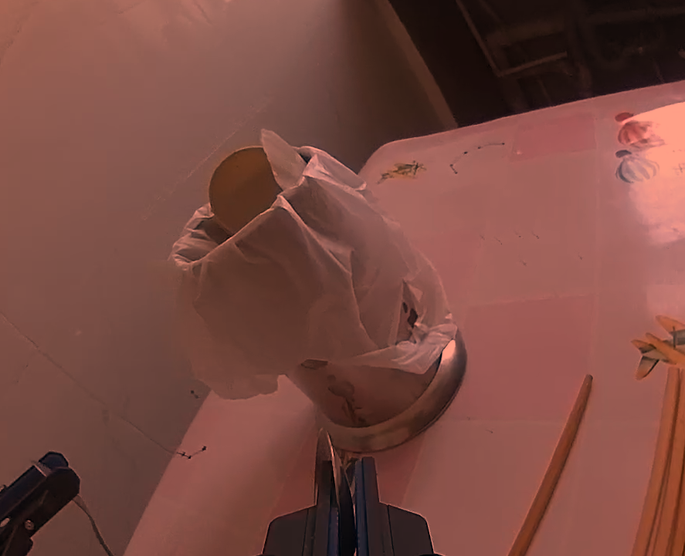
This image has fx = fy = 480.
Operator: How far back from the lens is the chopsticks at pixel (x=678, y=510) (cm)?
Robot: 16 cm
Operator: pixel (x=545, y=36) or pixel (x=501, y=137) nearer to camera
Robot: pixel (x=501, y=137)
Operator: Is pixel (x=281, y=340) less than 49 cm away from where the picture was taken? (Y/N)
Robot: Y
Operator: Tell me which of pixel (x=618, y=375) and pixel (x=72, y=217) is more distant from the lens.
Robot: pixel (x=72, y=217)
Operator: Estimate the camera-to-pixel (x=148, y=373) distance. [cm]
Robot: 65 cm
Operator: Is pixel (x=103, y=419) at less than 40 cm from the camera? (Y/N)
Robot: N
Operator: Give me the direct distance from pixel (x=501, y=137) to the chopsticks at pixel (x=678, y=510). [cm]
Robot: 45 cm
